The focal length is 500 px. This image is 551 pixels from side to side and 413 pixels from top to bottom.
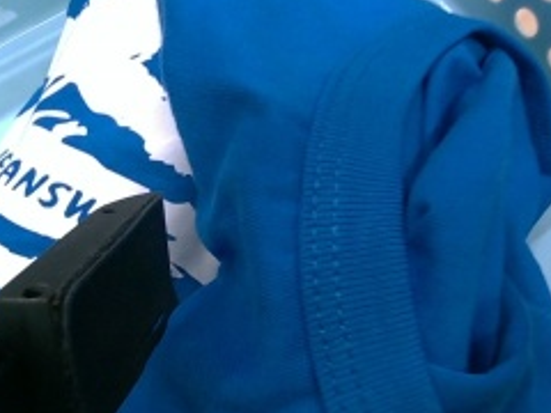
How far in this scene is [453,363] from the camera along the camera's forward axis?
0.08 m

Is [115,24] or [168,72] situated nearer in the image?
[168,72]

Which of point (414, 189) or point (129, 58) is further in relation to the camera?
point (129, 58)

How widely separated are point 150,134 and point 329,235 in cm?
5.6

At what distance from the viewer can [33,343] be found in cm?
6.5

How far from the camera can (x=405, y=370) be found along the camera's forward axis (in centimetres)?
7.8

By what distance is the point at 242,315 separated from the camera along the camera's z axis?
0.294 ft

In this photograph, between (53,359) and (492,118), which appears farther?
(492,118)

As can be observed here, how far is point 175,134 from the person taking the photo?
117 mm

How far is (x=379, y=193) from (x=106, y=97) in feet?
0.25

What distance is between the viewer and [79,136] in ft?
0.41

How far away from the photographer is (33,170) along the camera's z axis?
0.422ft

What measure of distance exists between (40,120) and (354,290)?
94 millimetres

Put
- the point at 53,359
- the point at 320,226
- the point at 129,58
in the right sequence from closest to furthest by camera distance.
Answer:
the point at 53,359
the point at 320,226
the point at 129,58

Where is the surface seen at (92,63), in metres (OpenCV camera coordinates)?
(-0.046, -0.036, 0.130)

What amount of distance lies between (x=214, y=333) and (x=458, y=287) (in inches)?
1.67

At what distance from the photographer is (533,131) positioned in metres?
0.13

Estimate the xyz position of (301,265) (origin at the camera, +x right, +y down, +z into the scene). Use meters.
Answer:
(0.005, 0.010, 0.084)

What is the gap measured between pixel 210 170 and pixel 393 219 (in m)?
0.03

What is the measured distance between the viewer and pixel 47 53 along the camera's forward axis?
0.18 metres

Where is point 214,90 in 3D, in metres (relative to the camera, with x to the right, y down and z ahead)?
(-0.011, -0.022, 0.096)

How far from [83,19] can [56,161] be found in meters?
0.04

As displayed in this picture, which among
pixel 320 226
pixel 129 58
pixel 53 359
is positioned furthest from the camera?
pixel 129 58
